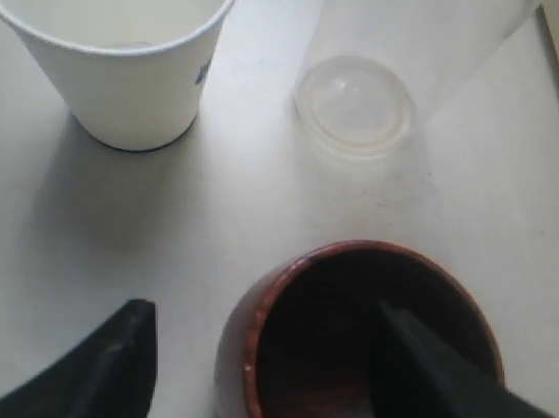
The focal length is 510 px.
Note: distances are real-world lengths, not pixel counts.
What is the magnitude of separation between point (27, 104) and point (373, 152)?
0.153 meters

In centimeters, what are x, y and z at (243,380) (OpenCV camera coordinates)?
(-0.8, 3.7, 11.0)

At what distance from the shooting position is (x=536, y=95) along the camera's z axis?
0.846 ft

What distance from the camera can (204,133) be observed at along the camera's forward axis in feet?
0.736

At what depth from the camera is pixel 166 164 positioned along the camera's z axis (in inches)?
8.54

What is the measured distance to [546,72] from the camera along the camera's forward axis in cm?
26.4

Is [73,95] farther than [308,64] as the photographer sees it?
No

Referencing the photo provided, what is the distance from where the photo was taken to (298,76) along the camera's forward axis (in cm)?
23.5

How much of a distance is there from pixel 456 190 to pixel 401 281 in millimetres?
108

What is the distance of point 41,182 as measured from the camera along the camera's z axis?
8.11 inches

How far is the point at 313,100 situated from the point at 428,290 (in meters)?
0.114

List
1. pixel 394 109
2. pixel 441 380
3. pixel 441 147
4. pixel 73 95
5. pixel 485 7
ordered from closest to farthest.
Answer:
pixel 441 380 < pixel 485 7 < pixel 73 95 < pixel 394 109 < pixel 441 147

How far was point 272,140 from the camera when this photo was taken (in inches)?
8.98

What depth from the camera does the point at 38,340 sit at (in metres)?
0.187

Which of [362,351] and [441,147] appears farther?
[441,147]

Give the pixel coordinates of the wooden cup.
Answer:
(353, 356)

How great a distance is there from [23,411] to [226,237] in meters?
0.141

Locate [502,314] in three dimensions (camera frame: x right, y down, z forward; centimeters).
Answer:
(9.3, 4.4, 21.7)
